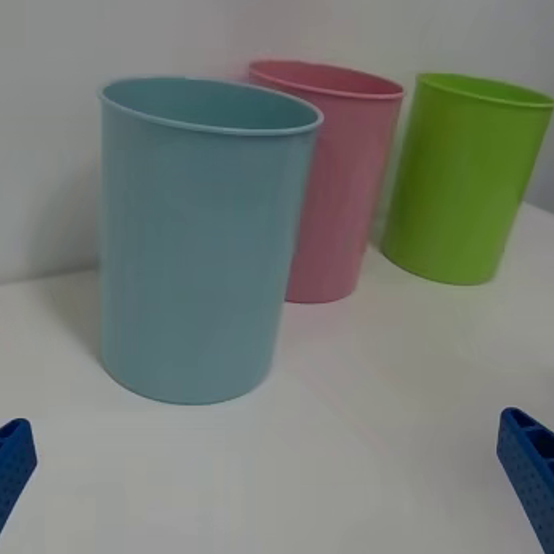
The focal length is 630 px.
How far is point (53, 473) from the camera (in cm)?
38.5
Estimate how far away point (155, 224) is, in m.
0.40
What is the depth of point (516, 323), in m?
0.65
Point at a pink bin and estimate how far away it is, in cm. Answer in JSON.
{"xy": [347, 168], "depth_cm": 55.6}
